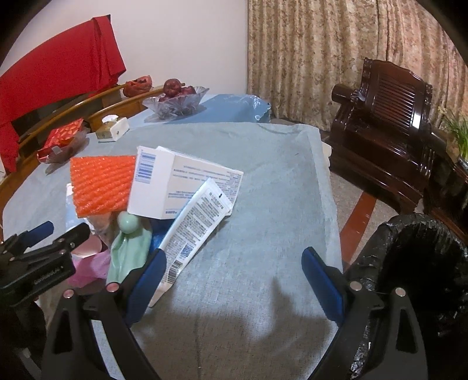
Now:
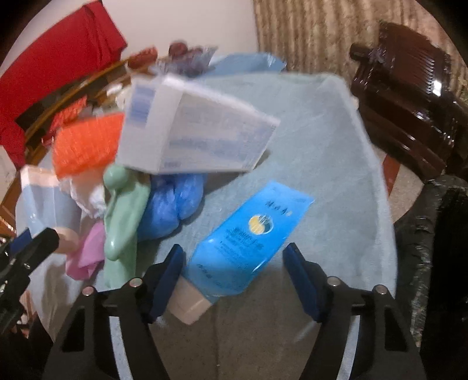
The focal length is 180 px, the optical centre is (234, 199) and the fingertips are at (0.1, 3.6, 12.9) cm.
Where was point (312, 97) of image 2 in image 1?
[287, 150]
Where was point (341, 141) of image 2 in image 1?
[305, 195]
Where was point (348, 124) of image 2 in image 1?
[313, 179]
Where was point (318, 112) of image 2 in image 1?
[290, 165]
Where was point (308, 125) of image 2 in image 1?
[280, 178]
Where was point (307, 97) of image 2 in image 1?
[283, 149]
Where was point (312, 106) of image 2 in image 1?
[286, 160]
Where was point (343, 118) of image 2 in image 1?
[310, 173]
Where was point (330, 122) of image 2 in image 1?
[299, 176]
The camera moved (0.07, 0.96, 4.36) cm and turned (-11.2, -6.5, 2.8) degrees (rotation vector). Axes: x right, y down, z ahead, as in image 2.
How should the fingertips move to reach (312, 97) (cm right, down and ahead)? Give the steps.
Same point in image 1: (287, 150)
Lens distortion: too large to triangulate
Estimated depth ≈ 23.8 cm
Right of the camera ≈ 12.7 cm
Down from the camera ≈ -16.6 cm
Offset = (right, down, depth) − fingertips = (12.7, -16.6, 23.8) − (0.1, 3.6, 12.9) = (12.6, -20.2, 10.9) cm
Between the fingers? no
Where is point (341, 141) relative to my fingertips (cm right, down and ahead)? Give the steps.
Same point in image 1: (305, 195)
Lens distortion: too large to triangulate
Estimated depth ≈ 15.9 cm
Right of the camera ≈ 11.4 cm
Down from the camera ≈ -6.1 cm
Offset = (right, down, depth) − fingertips = (11.4, -6.1, 15.9) − (0.1, 3.6, 12.9) = (11.3, -9.7, 3.0) cm
Between the fingers? no
